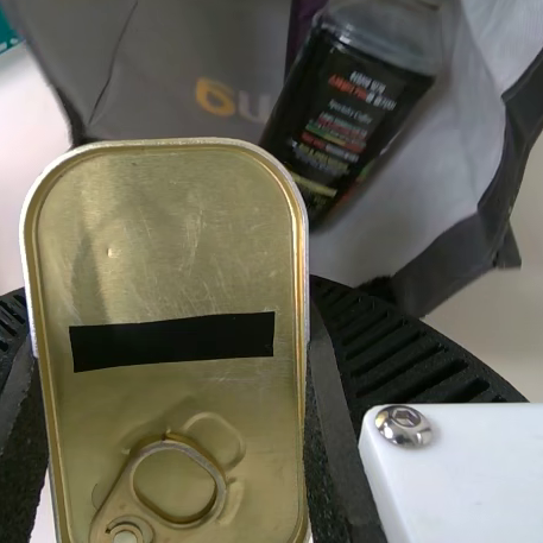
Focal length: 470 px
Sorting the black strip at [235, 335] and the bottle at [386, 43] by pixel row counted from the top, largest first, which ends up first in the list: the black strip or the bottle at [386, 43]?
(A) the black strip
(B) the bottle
A
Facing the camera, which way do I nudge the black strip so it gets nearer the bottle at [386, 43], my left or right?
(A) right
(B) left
B
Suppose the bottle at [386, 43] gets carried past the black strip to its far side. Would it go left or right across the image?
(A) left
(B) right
A
